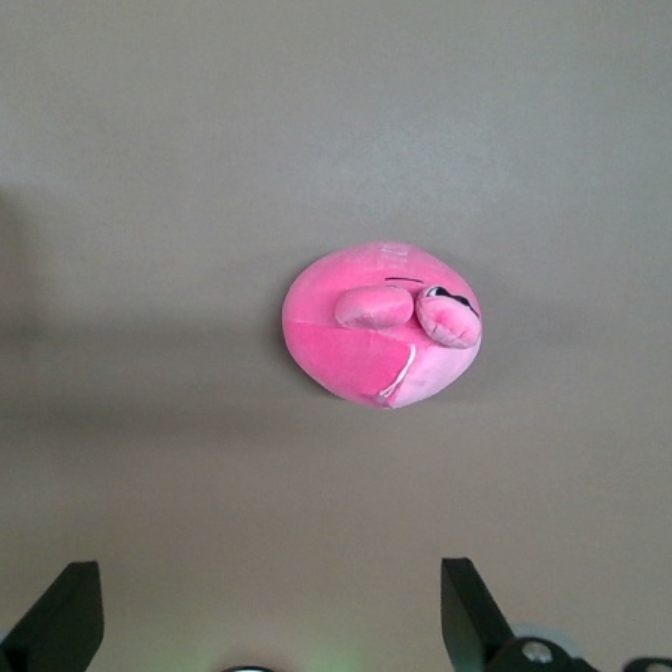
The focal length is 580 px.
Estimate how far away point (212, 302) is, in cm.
61.8
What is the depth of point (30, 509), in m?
0.674
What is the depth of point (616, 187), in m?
0.583
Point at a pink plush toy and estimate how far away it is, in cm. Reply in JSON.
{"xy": [381, 320], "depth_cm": 43.8}
